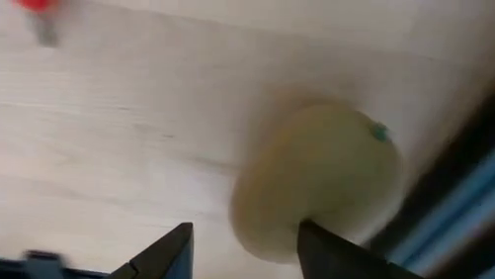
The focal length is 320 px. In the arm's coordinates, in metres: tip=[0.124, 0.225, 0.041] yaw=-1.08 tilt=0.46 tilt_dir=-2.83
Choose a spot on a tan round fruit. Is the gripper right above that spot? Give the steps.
Tan round fruit: at (316, 183)
Where the gripper would land: (245, 217)
Gap right in the picture: about 0.022 m
Gap up in the picture: about 0.016 m
Picture right, in the arm's axes = (cos(yaw), sin(yaw)) = (cos(-1.08), sin(-1.08)) = (0.471, -0.882)
Picture up, in the arm's axes = (-sin(yaw), cos(yaw)) = (0.882, 0.471)
Move = gap right * picture right + gap up * picture up = 0.022 * (0.471, -0.882) + 0.016 * (0.882, 0.471) = (0.024, -0.012) m
Target = tip + move = (0.124, 0.225) + (0.024, -0.012) = (0.148, 0.213) m
Length of the move = sqrt(0.024^2 + (-0.012)^2) = 0.027 m
Lined up (within 0.02 m)? 0.027 >= 0.02, so no
